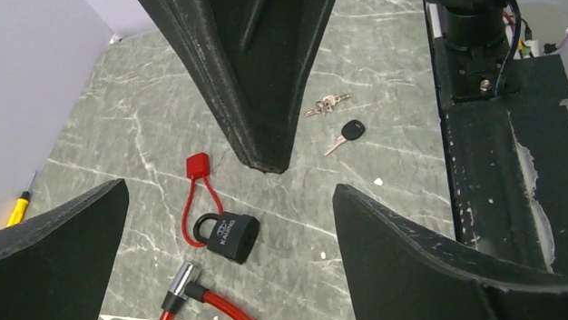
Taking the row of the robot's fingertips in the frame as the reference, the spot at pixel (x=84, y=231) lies below it.
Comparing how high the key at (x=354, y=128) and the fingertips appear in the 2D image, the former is higher.
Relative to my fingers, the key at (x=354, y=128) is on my right.
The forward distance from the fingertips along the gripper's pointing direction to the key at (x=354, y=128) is 0.257 m.
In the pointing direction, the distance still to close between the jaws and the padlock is 0.125 m.
